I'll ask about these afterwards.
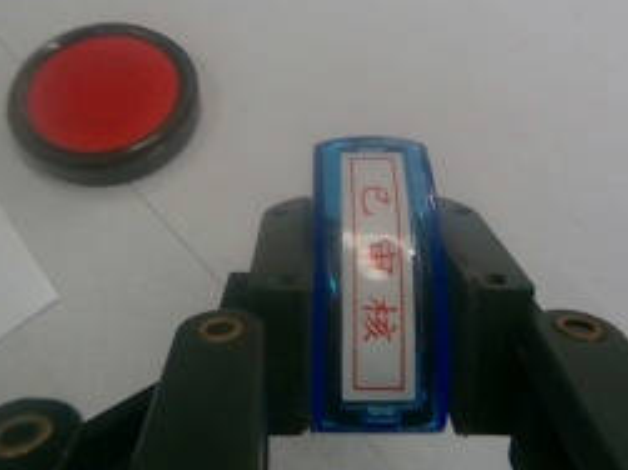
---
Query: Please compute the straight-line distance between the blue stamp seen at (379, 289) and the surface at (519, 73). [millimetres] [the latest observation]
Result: 176 mm
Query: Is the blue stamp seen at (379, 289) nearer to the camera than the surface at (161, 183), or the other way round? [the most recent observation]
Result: the blue stamp seen at (379, 289)
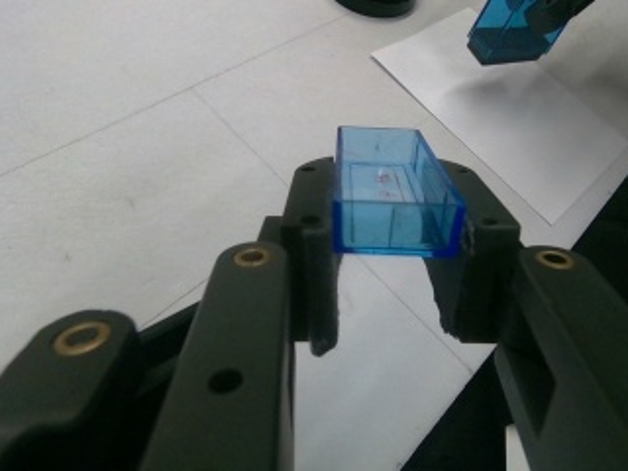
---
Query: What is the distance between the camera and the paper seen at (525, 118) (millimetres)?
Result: 259 mm
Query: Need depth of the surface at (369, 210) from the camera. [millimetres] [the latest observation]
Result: 87 mm
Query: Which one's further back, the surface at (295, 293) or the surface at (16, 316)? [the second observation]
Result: the surface at (16, 316)
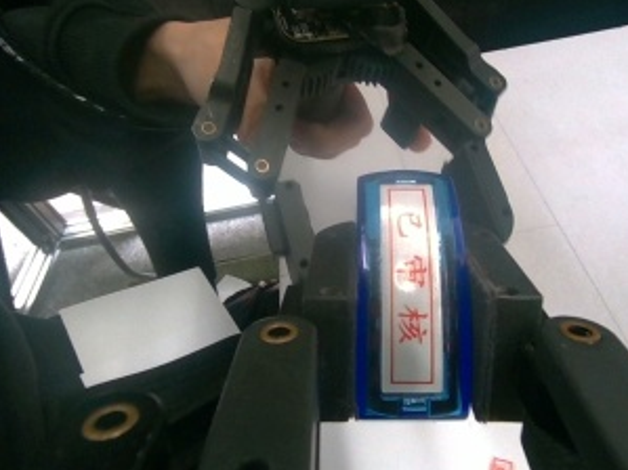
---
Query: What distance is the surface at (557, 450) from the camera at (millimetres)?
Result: 60 mm
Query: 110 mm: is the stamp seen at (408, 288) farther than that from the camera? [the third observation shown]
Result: no
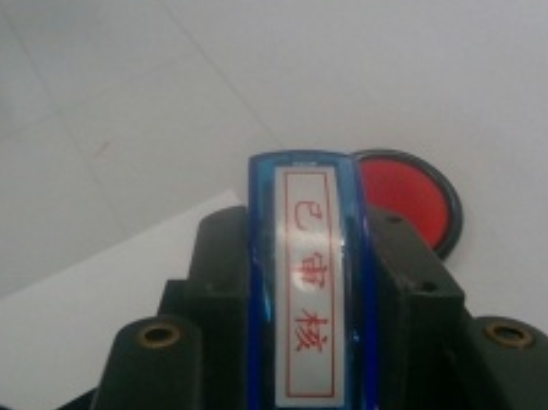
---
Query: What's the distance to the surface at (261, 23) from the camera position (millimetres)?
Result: 338 mm
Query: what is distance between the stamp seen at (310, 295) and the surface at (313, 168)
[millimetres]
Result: 25 mm
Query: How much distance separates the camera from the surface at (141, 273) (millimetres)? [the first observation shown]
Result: 183 mm
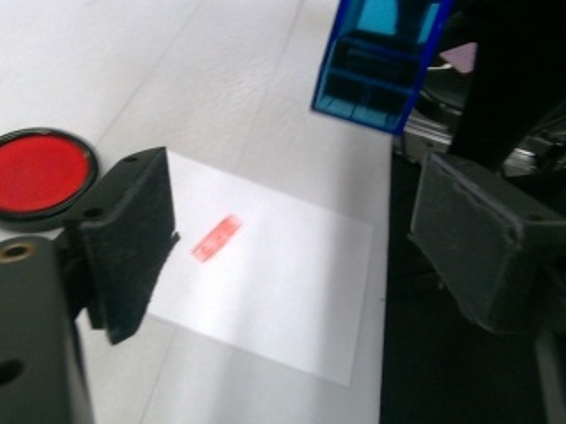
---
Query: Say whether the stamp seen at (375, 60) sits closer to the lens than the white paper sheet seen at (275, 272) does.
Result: yes
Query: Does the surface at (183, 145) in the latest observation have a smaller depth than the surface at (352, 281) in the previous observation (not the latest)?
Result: no
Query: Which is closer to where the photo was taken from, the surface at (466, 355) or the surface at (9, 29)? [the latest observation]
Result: the surface at (466, 355)
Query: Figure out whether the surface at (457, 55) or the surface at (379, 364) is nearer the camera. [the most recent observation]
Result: the surface at (379, 364)
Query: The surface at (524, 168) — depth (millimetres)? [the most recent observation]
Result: 948 mm
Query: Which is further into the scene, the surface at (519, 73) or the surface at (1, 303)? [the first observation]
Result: the surface at (519, 73)
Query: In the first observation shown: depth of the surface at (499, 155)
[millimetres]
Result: 207 mm
